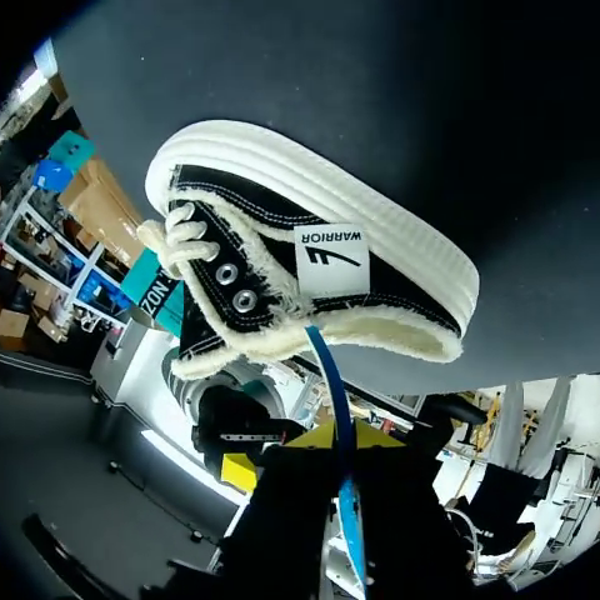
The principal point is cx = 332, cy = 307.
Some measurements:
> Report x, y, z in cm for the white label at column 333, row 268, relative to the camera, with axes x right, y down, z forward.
-0.4, -2.3, 12.0
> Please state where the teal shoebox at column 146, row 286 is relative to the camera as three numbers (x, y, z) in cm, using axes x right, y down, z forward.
-39.7, -6.6, 42.7
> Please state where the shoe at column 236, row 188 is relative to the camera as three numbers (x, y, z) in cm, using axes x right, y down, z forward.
-5.5, -6.9, 11.9
